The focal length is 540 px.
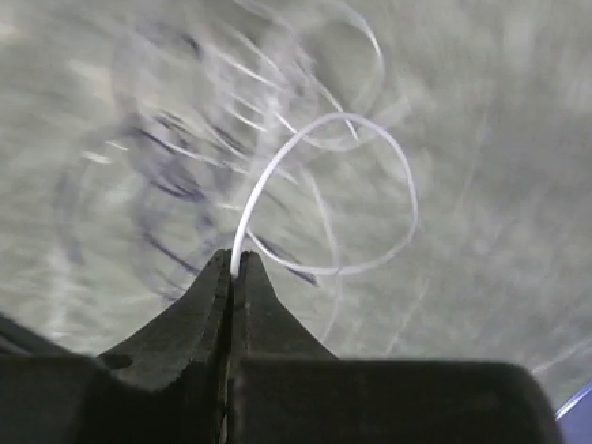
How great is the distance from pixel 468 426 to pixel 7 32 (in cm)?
32.2

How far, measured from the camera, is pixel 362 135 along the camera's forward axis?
27.9cm

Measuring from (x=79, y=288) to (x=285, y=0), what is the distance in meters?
0.213

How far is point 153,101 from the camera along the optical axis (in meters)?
0.284

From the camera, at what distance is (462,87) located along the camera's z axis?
0.266m

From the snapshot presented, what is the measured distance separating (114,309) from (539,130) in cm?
26.3

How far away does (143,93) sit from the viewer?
283mm

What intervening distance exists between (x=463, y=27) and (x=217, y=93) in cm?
12.6

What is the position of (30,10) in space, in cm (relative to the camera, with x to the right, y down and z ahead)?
(-14.5, -11.5, 27.4)

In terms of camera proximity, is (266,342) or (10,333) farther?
(10,333)

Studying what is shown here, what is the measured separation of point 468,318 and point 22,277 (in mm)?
274

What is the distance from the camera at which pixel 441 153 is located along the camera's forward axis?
278 mm

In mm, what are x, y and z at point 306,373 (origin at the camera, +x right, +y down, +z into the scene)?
(1, 9, 34)

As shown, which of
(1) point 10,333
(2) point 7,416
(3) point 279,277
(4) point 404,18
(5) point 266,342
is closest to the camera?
(2) point 7,416

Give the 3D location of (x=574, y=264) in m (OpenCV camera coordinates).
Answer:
(0.145, 0.022, 0.290)

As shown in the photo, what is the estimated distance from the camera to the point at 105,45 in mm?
277

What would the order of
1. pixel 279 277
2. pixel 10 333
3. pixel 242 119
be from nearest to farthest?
pixel 242 119 < pixel 279 277 < pixel 10 333

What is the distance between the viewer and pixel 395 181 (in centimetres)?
28.5

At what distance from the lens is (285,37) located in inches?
10.47

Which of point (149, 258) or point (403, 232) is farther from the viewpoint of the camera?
point (149, 258)

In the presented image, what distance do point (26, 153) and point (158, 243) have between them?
0.095 metres

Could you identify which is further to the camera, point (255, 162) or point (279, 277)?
point (279, 277)

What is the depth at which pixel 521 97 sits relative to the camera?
0.264 m
